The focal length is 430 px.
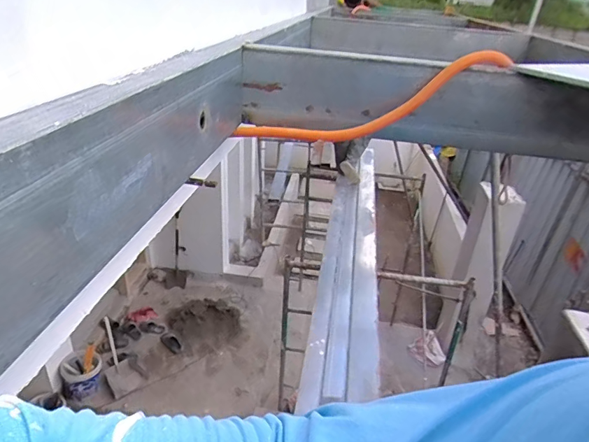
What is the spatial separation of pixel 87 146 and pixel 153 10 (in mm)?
1064

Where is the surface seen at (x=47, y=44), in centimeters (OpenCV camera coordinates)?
(-74.6, -53.4, 128.8)

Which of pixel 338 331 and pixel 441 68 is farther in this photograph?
pixel 338 331

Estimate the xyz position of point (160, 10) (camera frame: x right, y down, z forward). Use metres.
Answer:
(-0.389, -0.611, 1.237)

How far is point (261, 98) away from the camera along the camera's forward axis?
84.3 centimetres

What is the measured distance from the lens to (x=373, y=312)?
2.411 m

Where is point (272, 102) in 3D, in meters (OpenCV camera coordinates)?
(-0.044, -0.235, 0.843)

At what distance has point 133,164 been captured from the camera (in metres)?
0.446

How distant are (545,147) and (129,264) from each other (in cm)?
77.3

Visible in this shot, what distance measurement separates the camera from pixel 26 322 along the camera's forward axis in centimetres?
31.4

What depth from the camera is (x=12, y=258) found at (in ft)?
0.965

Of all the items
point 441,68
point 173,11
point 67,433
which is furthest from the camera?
point 173,11

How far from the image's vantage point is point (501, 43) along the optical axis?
186.3cm

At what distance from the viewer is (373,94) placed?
2.645ft

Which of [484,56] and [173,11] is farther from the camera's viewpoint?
[173,11]

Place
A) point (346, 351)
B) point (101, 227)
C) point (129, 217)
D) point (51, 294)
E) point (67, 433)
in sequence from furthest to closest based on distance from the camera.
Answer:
point (346, 351) > point (129, 217) > point (101, 227) > point (51, 294) > point (67, 433)

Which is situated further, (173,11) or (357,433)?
(173,11)

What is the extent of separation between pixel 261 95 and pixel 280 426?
0.692 m

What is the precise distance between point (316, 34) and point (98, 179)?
5.387 feet

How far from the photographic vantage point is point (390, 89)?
805mm

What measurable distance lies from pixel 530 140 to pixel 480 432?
2.493 ft

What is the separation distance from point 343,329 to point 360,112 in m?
1.786

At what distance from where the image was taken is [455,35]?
1.923 m
